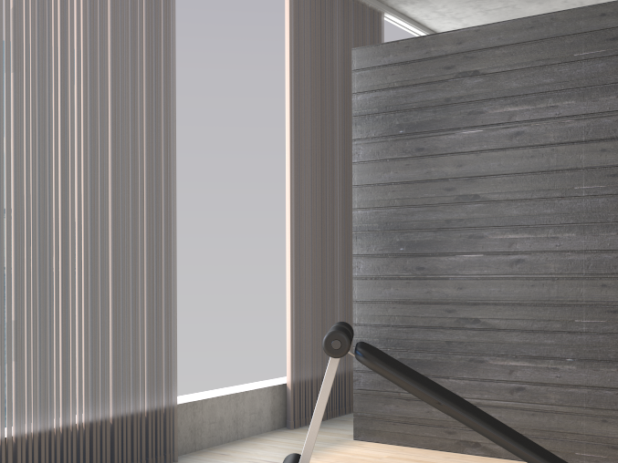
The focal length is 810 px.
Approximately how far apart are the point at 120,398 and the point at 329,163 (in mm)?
2112

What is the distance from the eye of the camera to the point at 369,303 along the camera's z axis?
4341mm

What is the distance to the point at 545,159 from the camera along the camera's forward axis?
382 cm

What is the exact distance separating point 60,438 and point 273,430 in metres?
1.52

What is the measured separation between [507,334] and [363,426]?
3.20ft

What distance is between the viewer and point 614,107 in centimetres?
364

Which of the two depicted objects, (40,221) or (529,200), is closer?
(40,221)

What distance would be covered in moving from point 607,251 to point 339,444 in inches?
67.4

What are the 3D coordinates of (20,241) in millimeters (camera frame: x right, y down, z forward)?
(-1147, 44, 3280)

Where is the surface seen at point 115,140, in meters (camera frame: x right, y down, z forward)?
(-0.86, -0.40, 3.67)

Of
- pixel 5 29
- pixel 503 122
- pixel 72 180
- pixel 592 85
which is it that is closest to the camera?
pixel 5 29

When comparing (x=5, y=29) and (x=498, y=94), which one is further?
(x=498, y=94)

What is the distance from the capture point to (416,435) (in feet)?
13.6

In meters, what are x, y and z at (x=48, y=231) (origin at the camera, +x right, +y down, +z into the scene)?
(-1.07, 0.00, 3.40)

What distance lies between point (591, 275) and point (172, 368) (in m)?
2.03

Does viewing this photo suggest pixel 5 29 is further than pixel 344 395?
No

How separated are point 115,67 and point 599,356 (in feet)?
8.35

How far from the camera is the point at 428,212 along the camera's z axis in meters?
4.16

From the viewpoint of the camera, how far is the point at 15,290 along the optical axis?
325 centimetres

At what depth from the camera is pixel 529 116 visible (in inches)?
153

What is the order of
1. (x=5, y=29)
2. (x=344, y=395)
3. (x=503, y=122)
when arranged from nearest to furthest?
(x=5, y=29) → (x=503, y=122) → (x=344, y=395)

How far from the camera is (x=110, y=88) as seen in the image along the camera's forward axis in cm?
370

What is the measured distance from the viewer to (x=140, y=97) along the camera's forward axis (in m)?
3.82
